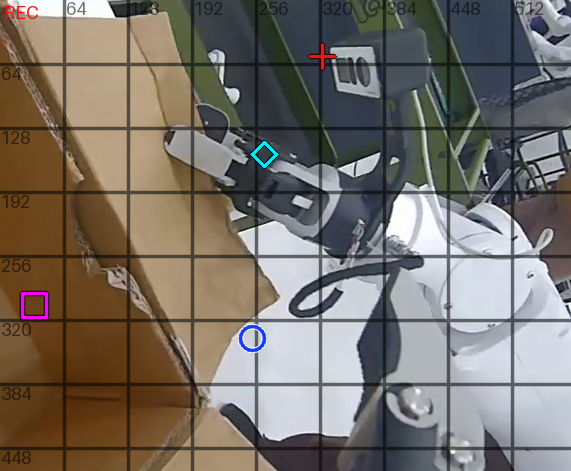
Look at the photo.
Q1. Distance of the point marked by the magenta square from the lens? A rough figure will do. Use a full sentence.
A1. The point marked by the magenta square sits 284 millimetres from the camera.

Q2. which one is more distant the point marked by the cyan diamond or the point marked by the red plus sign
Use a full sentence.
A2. Checking the point marked by the cyan diamond against the point marked by the red plus sign, the farther from the camera turns out to be the point marked by the red plus sign.

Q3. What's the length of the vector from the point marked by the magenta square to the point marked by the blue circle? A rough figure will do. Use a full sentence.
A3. The distance separating the point marked by the magenta square and the point marked by the blue circle is roughly 1309 millimetres.

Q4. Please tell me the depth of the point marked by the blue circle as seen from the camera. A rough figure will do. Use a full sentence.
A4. In camera coordinates, the point marked by the blue circle has a depth of 1556 millimetres.

